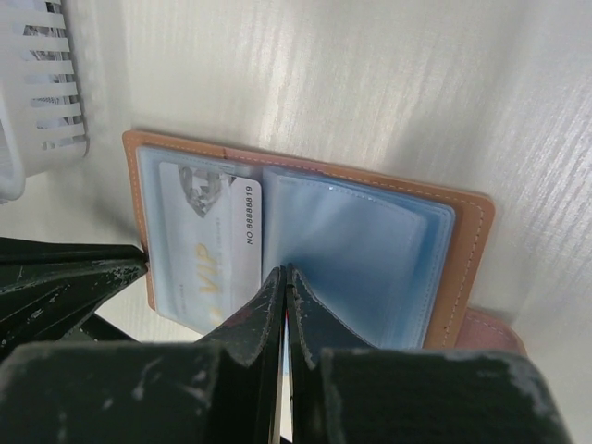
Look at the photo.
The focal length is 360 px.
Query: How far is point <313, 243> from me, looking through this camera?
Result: 13.8 cm, roughly.
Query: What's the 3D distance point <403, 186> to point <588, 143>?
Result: I get 5.0 cm.
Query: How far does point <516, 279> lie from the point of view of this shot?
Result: I'd estimate 11.7 cm.
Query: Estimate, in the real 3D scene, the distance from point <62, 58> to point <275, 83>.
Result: 11.1 cm or so.
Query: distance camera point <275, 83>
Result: Somewhere near 13.1 cm.
